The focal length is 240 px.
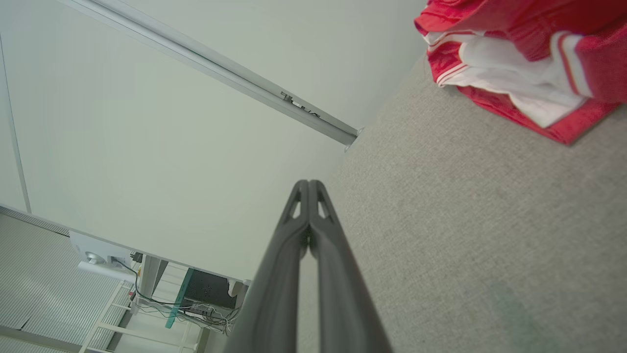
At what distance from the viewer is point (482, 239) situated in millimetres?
157

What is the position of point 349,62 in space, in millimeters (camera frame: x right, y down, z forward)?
(98, -287, 615)

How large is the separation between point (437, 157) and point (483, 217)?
2.97 inches

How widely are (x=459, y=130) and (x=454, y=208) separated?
0.074 metres

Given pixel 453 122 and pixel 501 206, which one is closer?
pixel 501 206

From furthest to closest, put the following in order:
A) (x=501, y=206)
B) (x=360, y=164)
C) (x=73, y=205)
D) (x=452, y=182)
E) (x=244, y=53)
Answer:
(x=73, y=205) → (x=244, y=53) → (x=360, y=164) → (x=452, y=182) → (x=501, y=206)

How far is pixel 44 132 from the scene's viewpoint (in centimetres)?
75.3

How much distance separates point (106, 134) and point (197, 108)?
342 mm

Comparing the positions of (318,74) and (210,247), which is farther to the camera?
(210,247)

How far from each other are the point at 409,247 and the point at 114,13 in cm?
80.4

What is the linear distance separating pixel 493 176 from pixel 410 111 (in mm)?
158

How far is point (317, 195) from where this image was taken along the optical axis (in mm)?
90

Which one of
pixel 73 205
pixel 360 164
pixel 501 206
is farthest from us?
pixel 73 205

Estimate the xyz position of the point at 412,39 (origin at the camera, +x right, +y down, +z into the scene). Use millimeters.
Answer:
(247, -327, 579)

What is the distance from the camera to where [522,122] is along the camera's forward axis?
15.7 cm

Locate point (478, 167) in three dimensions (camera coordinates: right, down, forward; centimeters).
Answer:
(12.8, -0.4, 18.0)

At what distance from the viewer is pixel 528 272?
0.423ft

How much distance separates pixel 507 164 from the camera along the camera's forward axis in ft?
0.526

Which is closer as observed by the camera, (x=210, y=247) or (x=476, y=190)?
(x=476, y=190)

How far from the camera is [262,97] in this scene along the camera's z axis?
68.0 cm

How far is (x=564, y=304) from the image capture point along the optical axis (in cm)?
11.1

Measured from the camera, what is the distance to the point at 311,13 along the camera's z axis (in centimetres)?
55.1

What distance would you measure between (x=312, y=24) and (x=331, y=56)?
87 mm
